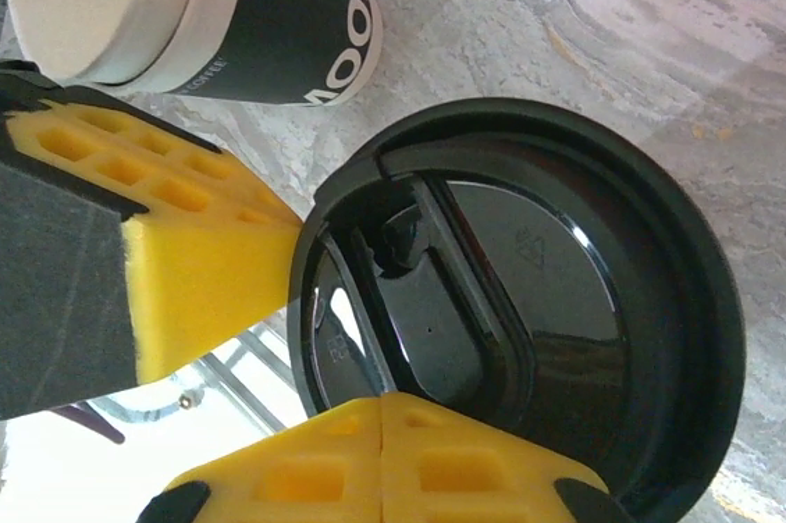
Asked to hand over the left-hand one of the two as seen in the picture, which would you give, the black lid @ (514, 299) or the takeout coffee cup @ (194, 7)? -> The takeout coffee cup
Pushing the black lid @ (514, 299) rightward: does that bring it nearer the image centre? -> No
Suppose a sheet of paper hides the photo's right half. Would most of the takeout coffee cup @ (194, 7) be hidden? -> No
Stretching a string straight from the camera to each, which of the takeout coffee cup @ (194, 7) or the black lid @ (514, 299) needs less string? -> The black lid
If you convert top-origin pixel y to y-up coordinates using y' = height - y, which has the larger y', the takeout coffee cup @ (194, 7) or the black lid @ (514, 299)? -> The takeout coffee cup
